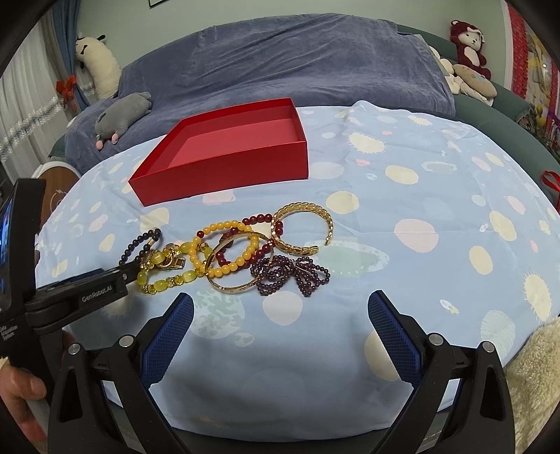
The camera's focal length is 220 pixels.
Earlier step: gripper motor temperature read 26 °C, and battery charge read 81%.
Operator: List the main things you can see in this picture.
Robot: There are beaded strings and gold-coloured bangles, an open red box, a spotted cloth, a covered sofa, stuffed toys, curtains and a black gripper held by a hand.
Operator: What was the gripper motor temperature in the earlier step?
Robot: 26 °C
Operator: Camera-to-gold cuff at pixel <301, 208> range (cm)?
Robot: The gold cuff at pixel <301, 208> is at a depth of 22 centimetres.
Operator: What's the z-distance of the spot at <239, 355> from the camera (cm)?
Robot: From the lens, the spot at <239, 355> is about 13 centimetres away.
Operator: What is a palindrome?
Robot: A palindrome is a word or phrase that reads the same forwards and backwards, such as "level".
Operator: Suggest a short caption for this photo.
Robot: Robot gripper facing a pile of jewellery
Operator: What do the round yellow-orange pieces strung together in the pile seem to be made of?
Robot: They look like plastic or glass beads.
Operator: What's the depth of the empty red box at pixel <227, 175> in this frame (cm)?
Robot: The depth at the empty red box at pixel <227, 175> is 25 centimetres.
